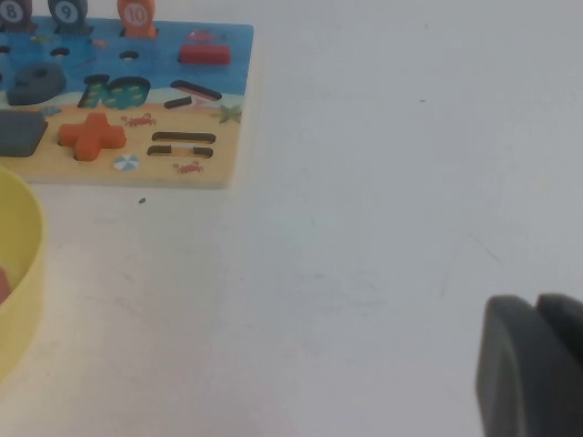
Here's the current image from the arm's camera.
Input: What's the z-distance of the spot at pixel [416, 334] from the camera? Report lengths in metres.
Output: 0.279
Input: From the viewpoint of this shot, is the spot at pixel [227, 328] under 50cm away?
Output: yep
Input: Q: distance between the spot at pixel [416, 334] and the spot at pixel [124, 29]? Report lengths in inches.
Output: 11.8
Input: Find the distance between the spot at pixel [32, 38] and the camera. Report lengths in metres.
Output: 0.446
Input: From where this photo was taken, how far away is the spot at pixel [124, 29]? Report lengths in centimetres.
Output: 45.5
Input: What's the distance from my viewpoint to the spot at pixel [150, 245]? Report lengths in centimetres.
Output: 31.5
